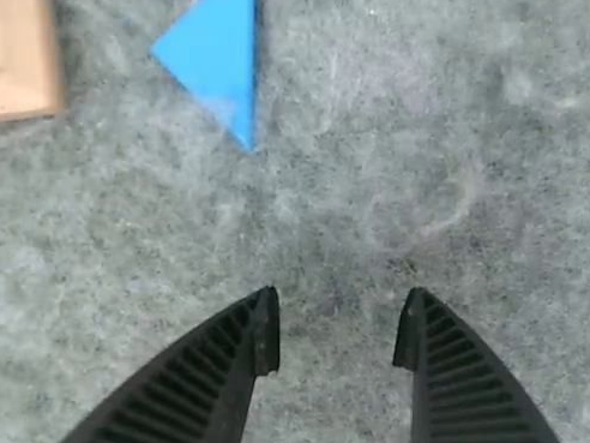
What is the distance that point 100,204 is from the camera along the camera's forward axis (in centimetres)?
14.1

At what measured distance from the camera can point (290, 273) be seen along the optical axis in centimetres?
14.6

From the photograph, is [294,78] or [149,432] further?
[294,78]

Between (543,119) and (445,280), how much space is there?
0.170 feet

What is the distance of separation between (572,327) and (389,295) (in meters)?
0.054

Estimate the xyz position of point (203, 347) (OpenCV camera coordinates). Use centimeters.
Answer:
(-1.8, 2.4, 10.6)

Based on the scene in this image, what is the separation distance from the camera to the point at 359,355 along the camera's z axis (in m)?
0.149

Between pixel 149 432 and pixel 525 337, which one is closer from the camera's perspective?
pixel 149 432

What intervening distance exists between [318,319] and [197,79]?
7.0cm

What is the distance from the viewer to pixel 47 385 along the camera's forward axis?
0.466 feet

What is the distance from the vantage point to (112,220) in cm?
14.1

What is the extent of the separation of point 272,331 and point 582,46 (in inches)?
4.50

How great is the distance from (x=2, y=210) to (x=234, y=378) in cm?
8.0

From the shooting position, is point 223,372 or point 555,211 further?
point 555,211

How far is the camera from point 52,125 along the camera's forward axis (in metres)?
0.138

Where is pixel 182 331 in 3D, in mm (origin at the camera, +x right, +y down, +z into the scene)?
(-30, 29, 145)

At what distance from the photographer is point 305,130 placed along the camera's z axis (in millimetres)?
144

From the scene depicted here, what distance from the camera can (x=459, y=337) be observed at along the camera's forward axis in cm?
11.5

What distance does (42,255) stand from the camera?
14.0cm

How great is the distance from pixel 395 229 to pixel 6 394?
10.9 cm

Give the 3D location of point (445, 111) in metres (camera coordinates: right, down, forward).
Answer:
(0.041, -0.030, 0.147)
